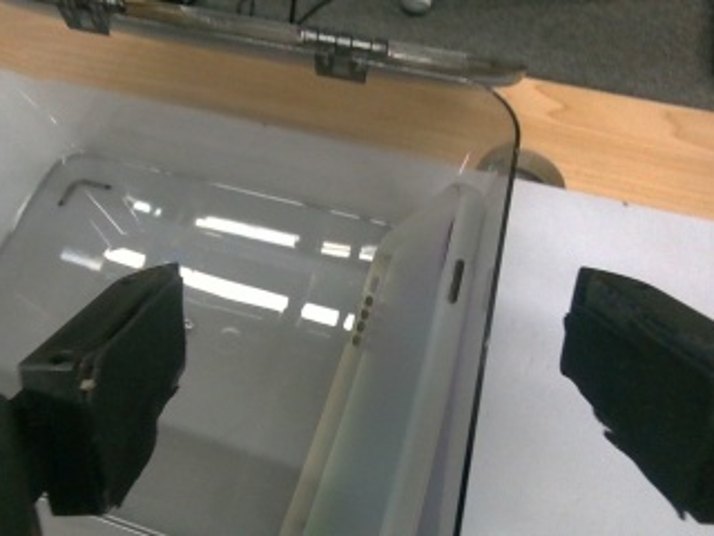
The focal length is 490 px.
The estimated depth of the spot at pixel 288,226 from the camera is 24.8 centimeters.
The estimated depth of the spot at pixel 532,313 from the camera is 23.5 centimeters.
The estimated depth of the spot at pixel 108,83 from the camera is 28.2 centimeters.
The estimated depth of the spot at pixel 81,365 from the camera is 6.0 centimeters.
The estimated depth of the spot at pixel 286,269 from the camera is 23.8 centimeters.
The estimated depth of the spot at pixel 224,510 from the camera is 19.4 centimeters.
